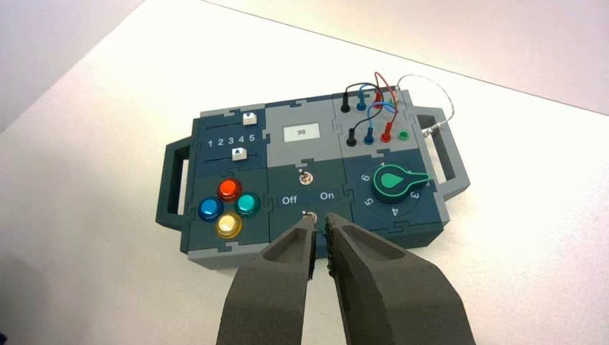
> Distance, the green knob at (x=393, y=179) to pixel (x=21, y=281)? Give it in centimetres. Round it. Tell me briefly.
Estimated: 56 centimeters.
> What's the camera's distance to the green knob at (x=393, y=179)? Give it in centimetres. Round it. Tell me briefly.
The camera is 35 centimeters from the green knob at (x=393, y=179).
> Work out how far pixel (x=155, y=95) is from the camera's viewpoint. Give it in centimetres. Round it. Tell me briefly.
It's about 60 centimeters away.
